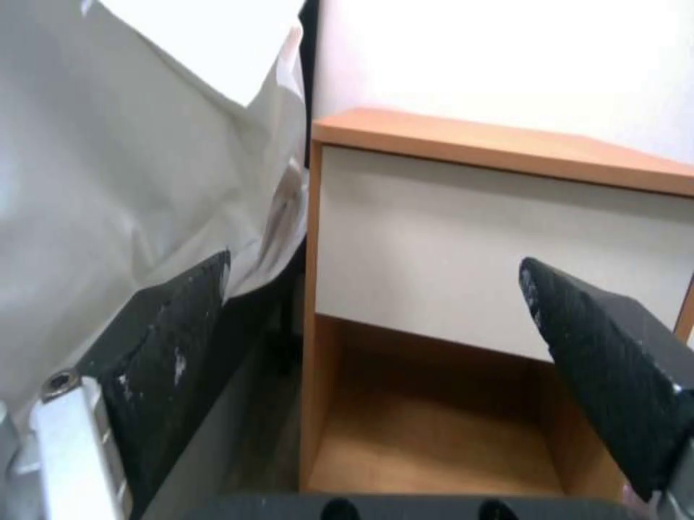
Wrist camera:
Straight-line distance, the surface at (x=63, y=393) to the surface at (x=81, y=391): 0.3 cm.
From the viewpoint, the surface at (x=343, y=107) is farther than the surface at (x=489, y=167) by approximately 35.8 cm.
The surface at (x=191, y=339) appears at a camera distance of 9.6 cm.
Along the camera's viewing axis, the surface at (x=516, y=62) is 60.3 cm out.
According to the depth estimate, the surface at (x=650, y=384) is 7.4 cm from the camera.
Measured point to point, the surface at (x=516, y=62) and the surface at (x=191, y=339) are 66.5 cm apart.
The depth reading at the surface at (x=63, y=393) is 6.5 cm.
